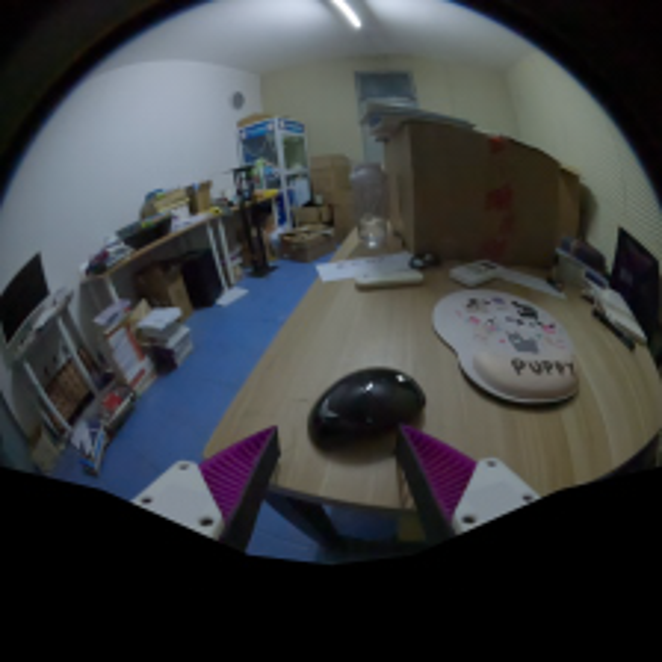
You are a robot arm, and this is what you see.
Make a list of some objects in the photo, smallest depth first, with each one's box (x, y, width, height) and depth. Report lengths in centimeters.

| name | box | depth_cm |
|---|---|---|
| black computer mouse | [307, 366, 119, 83] | 20.4 |
| white mouse pad | [431, 290, 148, 115] | 27.2 |
| white power strip | [355, 269, 68, 21] | 42.7 |
| large cardboard box | [384, 121, 195, 148] | 43.6 |
| white paper sheet | [499, 269, 65, 29] | 44.8 |
| white paper sheet | [316, 251, 95, 30] | 51.4 |
| book stack | [139, 307, 53, 62] | 137.5 |
| large cardboard box | [133, 260, 59, 59] | 171.4 |
| large cardboard box | [281, 228, 56, 35] | 265.3 |
| large cardboard box | [310, 154, 42, 50] | 286.0 |
| large cardboard box | [293, 204, 41, 24] | 305.0 |

